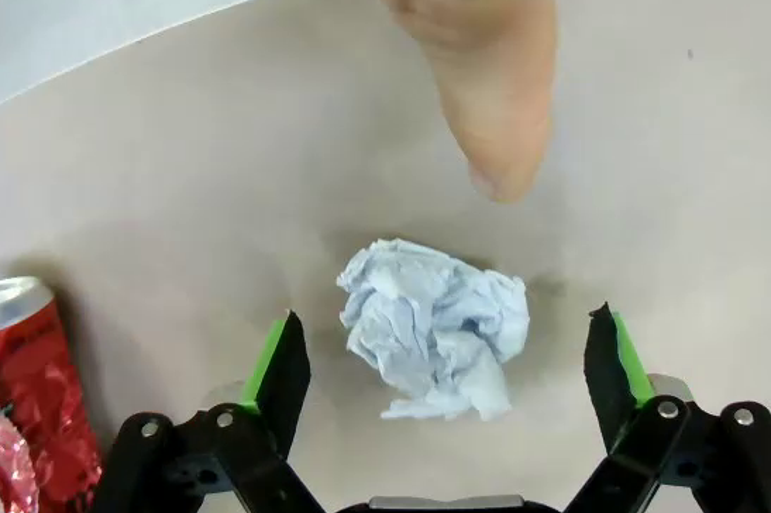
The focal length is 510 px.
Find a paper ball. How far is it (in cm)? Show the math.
Pixel: (434, 327)
Edge pixels: (346, 328), (529, 328)
Apparent span = 529 − 346 = 183 px
Physical span ≈ 5.3 cm
Distance = focal length × physical span ÷ apparent span = 510 × 5.3 ÷ 183 = 14.8 cm
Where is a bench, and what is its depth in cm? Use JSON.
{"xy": [708, 128], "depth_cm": 15.7}
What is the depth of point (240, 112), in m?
0.143
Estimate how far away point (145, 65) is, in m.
0.138
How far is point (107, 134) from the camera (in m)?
0.140
